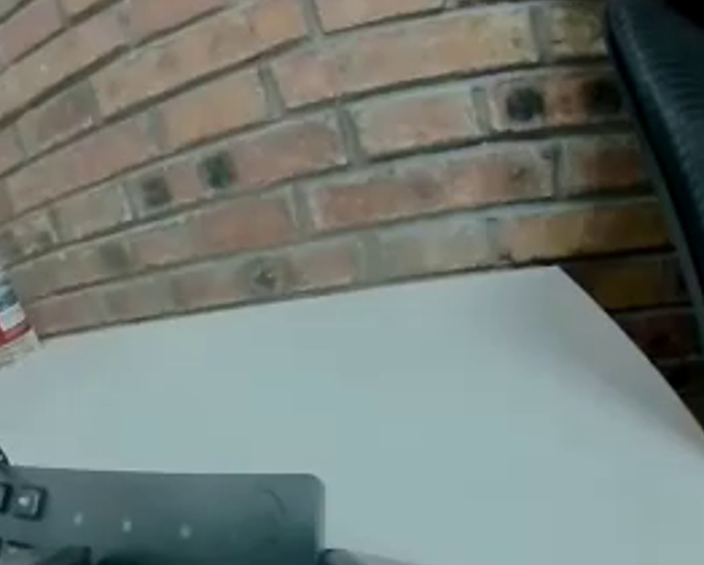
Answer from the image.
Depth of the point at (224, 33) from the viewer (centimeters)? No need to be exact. 35 cm
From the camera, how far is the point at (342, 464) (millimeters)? 204 mm
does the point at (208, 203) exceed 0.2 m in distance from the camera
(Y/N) Y
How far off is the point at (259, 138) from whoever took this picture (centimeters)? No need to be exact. 39 cm
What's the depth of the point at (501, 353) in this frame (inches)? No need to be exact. 11 in
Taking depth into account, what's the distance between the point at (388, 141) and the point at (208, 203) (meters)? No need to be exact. 0.19 m
